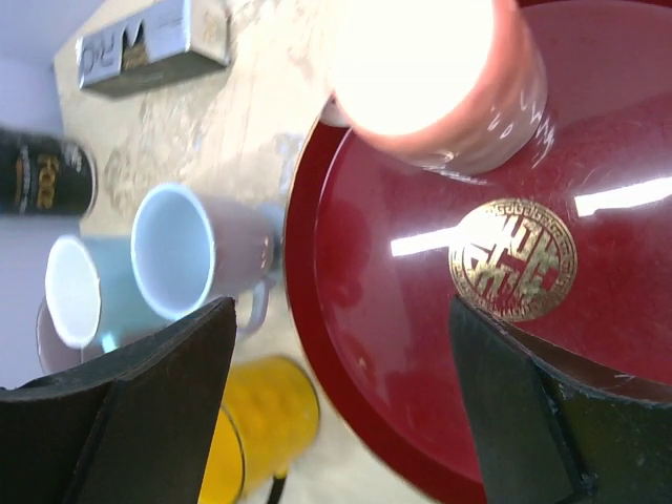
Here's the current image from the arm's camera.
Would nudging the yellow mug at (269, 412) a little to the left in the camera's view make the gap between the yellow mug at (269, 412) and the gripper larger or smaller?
larger
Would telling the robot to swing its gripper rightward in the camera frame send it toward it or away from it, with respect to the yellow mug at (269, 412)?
away from it
